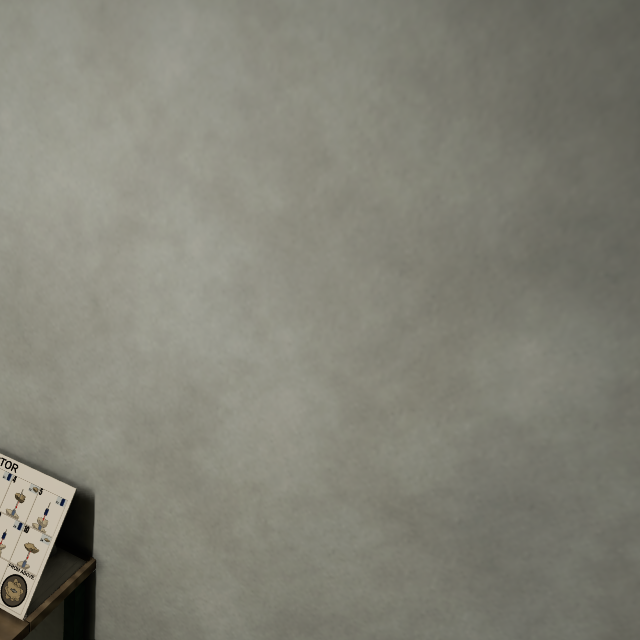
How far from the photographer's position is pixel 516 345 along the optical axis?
839 millimetres

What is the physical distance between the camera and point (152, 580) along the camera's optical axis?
4.270ft

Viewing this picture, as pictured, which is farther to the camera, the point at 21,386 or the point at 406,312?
the point at 21,386

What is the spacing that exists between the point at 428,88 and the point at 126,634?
1.506m

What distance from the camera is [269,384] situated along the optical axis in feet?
3.351

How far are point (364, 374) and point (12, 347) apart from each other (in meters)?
0.866

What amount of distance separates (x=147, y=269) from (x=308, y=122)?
43.9cm

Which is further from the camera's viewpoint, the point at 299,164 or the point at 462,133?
the point at 299,164

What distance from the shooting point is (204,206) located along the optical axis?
37.86 inches

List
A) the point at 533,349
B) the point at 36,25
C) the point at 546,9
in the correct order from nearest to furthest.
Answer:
the point at 546,9 < the point at 533,349 < the point at 36,25

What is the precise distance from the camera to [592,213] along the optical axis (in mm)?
751

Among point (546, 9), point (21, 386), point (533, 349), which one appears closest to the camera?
point (546, 9)

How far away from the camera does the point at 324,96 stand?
2.735 ft

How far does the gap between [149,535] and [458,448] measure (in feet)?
2.609

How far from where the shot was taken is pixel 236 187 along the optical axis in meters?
0.929

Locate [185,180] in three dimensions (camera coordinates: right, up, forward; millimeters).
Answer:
(-248, 257, 960)

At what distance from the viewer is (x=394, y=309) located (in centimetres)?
89.2

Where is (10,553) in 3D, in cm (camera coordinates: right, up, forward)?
(-71.6, -54.0, 120.5)

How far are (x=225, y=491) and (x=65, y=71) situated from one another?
90.0 centimetres

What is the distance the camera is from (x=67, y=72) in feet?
3.221

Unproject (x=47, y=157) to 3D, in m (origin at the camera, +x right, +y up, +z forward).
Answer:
(-0.551, 0.328, 1.052)

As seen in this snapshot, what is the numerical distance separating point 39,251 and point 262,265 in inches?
21.02

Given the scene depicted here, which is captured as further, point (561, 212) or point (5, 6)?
point (5, 6)
